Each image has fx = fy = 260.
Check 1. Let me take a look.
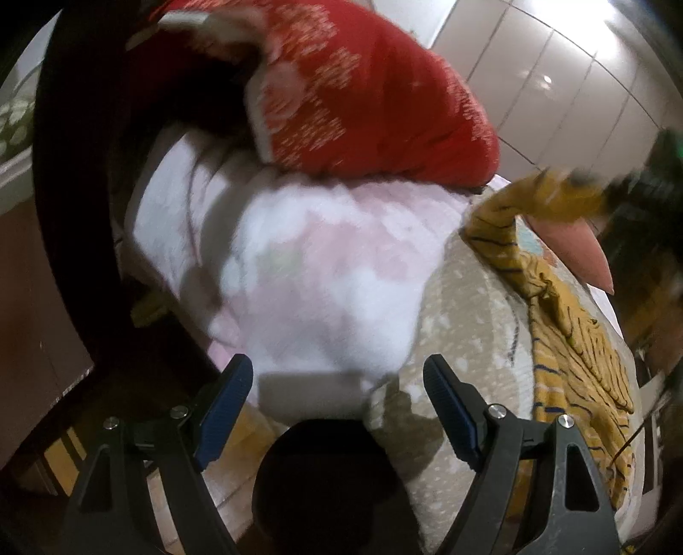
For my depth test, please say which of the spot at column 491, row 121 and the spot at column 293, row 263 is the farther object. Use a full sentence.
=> Of the spot at column 491, row 121 and the spot at column 293, row 263, the more distant from the viewpoint is the spot at column 491, row 121.
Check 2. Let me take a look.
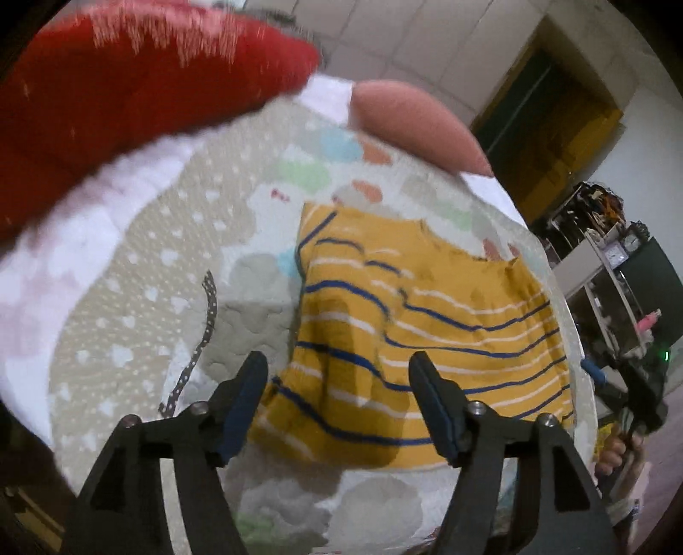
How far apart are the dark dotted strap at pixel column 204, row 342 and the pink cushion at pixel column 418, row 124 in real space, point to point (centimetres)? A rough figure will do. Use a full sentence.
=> As the crow flies, the dark dotted strap at pixel column 204, row 342 to the pink cushion at pixel column 418, row 124 is 61 cm.
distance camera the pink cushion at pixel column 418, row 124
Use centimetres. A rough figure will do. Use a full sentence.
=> The camera's distance to the pink cushion at pixel column 418, row 124 comes out to 51 cm.
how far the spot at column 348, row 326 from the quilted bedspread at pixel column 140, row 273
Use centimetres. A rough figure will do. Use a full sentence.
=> The real-world distance between the spot at column 348, row 326 and the quilted bedspread at pixel column 140, row 273 is approximately 17 cm.
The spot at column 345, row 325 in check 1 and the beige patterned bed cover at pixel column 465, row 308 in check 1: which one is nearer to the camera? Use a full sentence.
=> When the spot at column 345, row 325 in check 1 and the beige patterned bed cover at pixel column 465, row 308 in check 1 are compared by distance to the camera, the closer is the spot at column 345, row 325 in check 1.
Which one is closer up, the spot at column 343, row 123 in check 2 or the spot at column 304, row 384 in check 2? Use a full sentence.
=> Checking the spot at column 343, row 123 in check 2 against the spot at column 304, row 384 in check 2, the one with less depth is the spot at column 304, row 384 in check 2.
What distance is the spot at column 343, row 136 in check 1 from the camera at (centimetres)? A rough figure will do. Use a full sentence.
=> The photo places the spot at column 343, row 136 in check 1 at a depth of 22 cm.
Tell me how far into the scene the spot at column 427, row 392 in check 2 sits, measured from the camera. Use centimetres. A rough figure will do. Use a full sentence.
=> By my estimate, the spot at column 427, row 392 in check 2 is 9 cm from the camera.
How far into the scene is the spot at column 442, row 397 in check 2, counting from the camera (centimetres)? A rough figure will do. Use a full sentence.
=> The z-distance from the camera to the spot at column 442, row 397 in check 2 is 8 cm.
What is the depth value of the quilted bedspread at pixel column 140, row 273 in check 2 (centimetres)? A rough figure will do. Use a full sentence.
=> From the lens, the quilted bedspread at pixel column 140, row 273 in check 2 is about 17 cm away.
